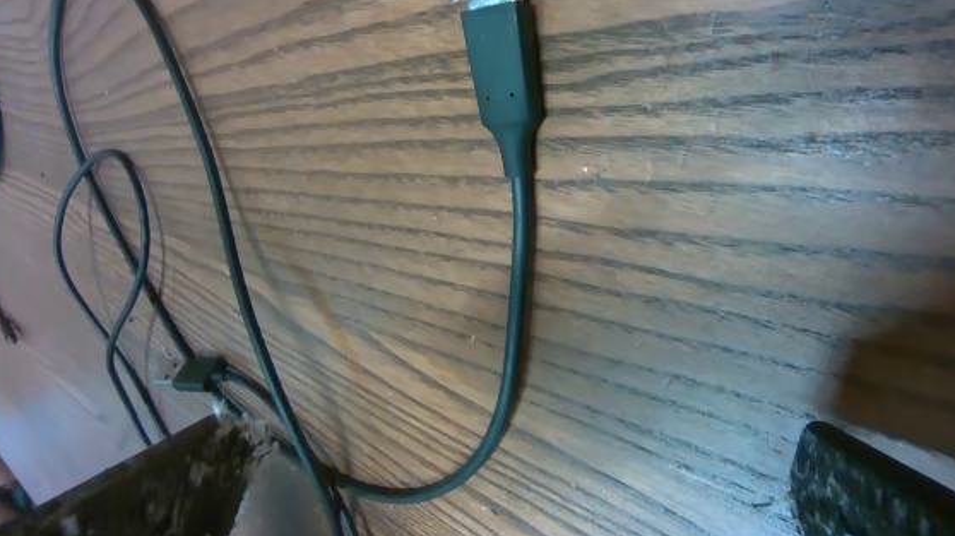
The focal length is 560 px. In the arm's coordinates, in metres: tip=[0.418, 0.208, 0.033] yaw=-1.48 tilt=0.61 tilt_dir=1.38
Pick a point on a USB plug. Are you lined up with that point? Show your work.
USB plug: pixel (500, 17)
Going straight down, the gripper lands at: (624, 359)
Offset right in the image: about -0.029 m
Offset up in the image: about 0.073 m
Image right, in the arm's axes = (cos(yaw), sin(yaw)) = (cos(-1.48), sin(-1.48)) = (0.091, -0.996)
Image up, in the arm's axes = (-sin(yaw), cos(yaw)) = (0.996, 0.091)
Move = offset right * image right + offset up * image up = -0.029 * (0.091, -0.996) + 0.073 * (0.996, 0.091) = (0.070, 0.036) m
Goal = tip + move = (0.418, 0.208) + (0.070, 0.036) = (0.488, 0.244) m
Length of the move = sqrt(0.070^2 + 0.036^2) = 0.079 m
Lined up (within 0.02 m)? 0.079 >= 0.02, so no
